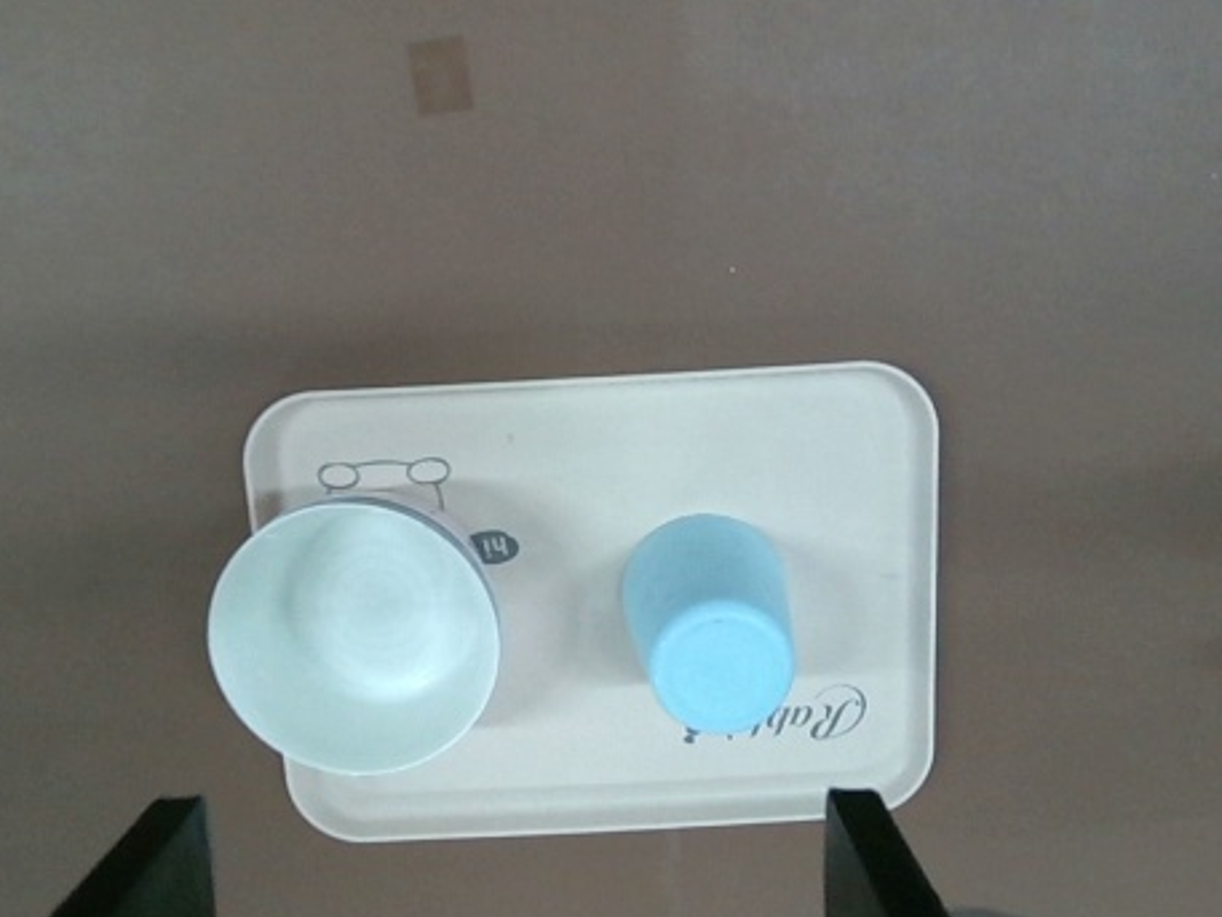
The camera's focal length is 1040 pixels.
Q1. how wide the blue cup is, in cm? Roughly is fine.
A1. About 6 centimeters.

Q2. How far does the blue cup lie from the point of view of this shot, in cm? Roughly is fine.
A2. About 39 centimeters.

